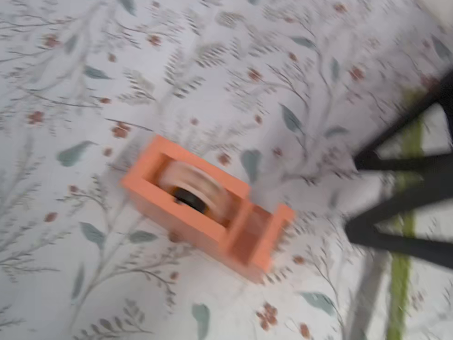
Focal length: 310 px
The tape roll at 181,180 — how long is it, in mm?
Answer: It comes to about 47 mm.
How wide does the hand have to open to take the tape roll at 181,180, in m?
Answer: 0.022 m or so.
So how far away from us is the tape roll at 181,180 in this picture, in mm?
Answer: 191 mm, roughly.
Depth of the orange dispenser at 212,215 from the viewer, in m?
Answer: About 0.200 m from the camera.
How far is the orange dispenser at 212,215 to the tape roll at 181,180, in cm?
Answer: It's about 2.9 cm.
